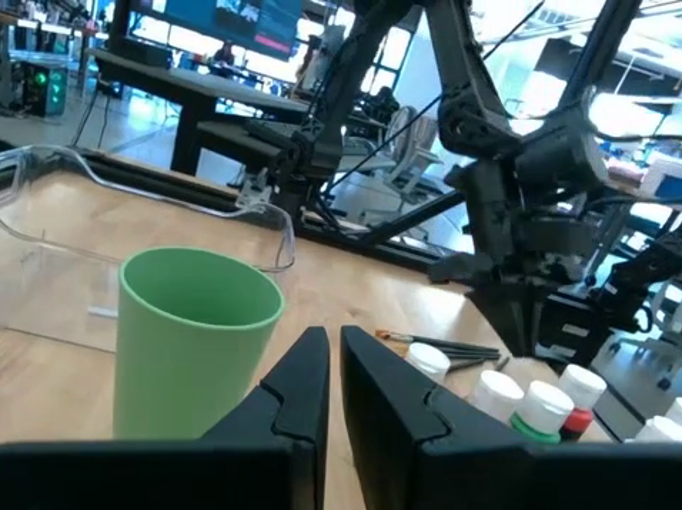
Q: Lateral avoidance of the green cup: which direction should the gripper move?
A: right
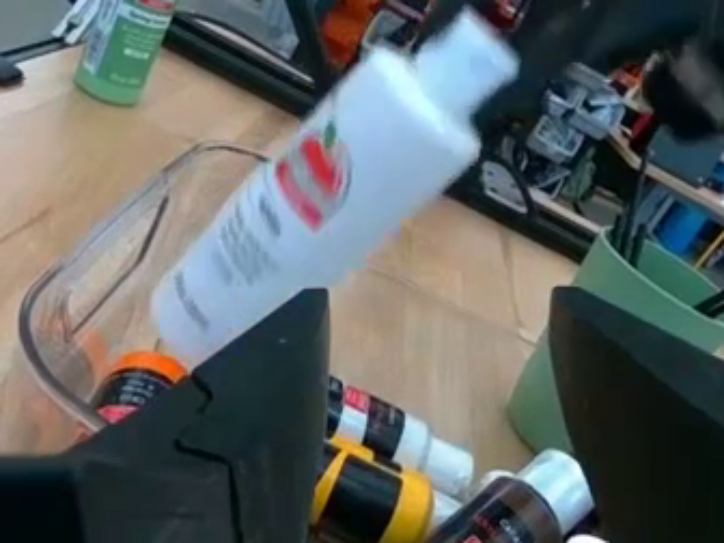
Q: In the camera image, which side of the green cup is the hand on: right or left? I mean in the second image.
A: left
